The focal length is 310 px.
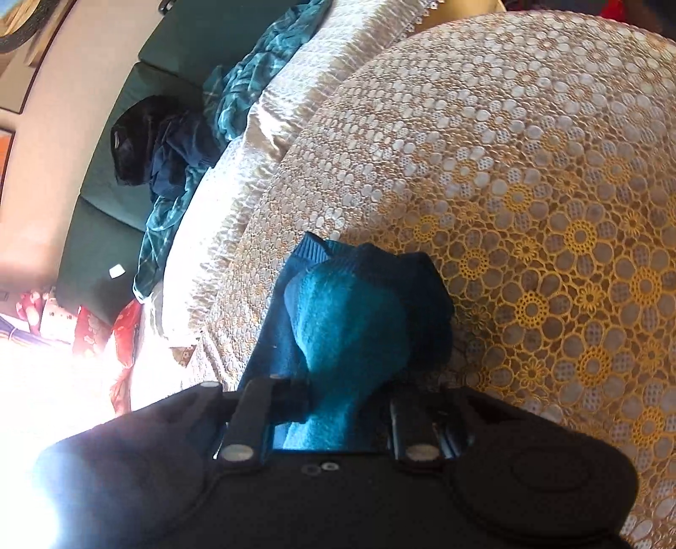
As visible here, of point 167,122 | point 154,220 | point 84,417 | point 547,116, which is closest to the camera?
point 547,116

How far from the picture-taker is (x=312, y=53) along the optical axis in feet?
1.914

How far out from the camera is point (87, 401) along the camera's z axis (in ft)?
3.859

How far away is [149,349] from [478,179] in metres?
0.982

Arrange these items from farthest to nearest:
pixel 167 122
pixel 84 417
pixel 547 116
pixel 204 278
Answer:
pixel 84 417 → pixel 167 122 → pixel 204 278 → pixel 547 116

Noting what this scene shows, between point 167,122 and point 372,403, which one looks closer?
point 372,403

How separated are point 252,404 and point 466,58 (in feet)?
0.977

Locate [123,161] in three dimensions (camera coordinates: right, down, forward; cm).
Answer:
(-72.1, -44.2, 84.4)

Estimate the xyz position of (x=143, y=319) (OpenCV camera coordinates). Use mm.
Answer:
(-706, 111, 1028)

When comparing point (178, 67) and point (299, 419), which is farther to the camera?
point (178, 67)

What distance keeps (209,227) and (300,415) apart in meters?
0.677

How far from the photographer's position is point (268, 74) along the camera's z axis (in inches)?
27.55

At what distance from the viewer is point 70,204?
1048 mm

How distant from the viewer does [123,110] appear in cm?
84.0

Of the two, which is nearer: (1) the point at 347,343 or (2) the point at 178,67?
(1) the point at 347,343

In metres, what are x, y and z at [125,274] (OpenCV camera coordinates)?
(-0.922, -0.067, 1.185)

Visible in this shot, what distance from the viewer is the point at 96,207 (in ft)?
3.338

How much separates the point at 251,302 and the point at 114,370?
3.347 feet

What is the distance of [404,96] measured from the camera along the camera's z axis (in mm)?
246

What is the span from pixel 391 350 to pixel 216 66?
3.861 ft

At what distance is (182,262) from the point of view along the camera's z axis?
2.618 ft

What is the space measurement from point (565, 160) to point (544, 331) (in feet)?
0.329

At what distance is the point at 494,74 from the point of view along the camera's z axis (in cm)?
17.7
